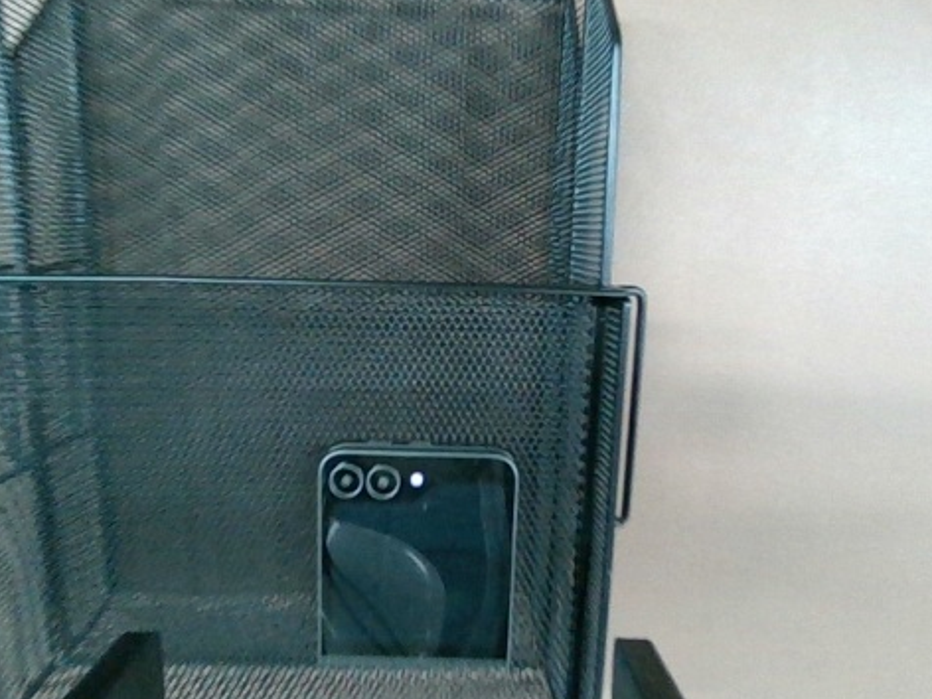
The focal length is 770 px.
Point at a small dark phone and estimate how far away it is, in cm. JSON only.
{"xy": [415, 522], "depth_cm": 27.3}
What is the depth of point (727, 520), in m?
0.430
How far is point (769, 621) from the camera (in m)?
0.443
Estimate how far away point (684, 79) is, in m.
0.383
